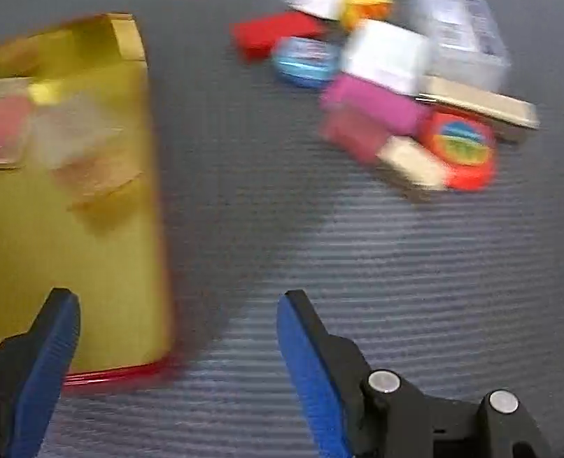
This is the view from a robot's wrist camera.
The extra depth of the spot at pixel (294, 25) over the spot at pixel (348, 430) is 22.0 cm.
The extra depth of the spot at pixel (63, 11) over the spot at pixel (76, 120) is 11.8 cm.
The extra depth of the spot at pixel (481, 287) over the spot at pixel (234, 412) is 3.2 cm.
